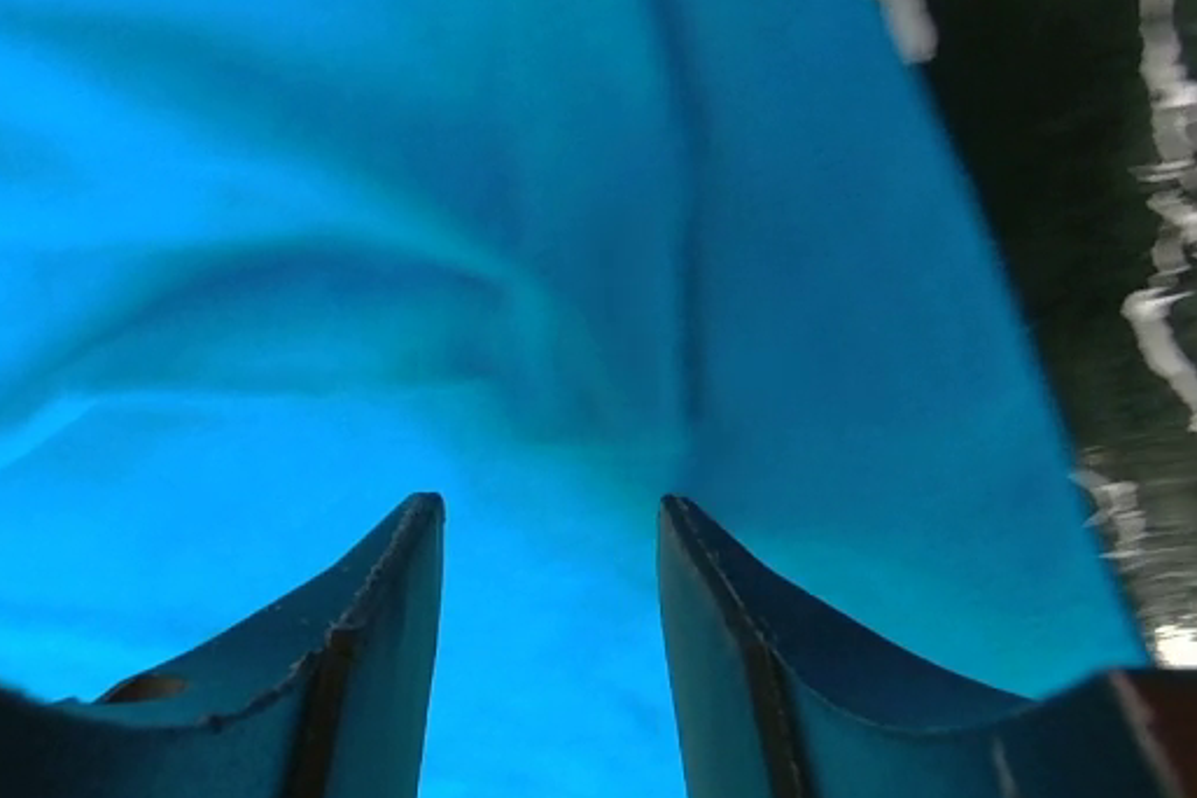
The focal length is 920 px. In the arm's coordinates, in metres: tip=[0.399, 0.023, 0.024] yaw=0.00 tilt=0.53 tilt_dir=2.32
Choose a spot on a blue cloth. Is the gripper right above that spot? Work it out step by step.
Blue cloth: pixel (271, 180)
Where the gripper would land: (571, 482)
Offset right in the image ≈ -0.051 m
Offset up in the image ≈ 0.049 m
Image right, in the arm's axes = (cos(yaw), sin(yaw)) = (cos(0.00), sin(0.00)) = (1.000, 0.000)
Image up, in the arm's axes = (-sin(yaw), cos(yaw)) = (0.000, 1.000)
Move = offset right · image right + offset up · image up = -0.051 · (1.000, 0.000) + 0.049 · (0.000, 1.000) = (-0.051, 0.049) m
Goal = tip + move = (0.399, 0.023) + (-0.051, 0.049) = (0.348, 0.072) m
Length of the move = √((-0.051)² + 0.049²) = 0.071 m
Lined up (within 0.02 m)? 0.071 ≥ 0.02, so no
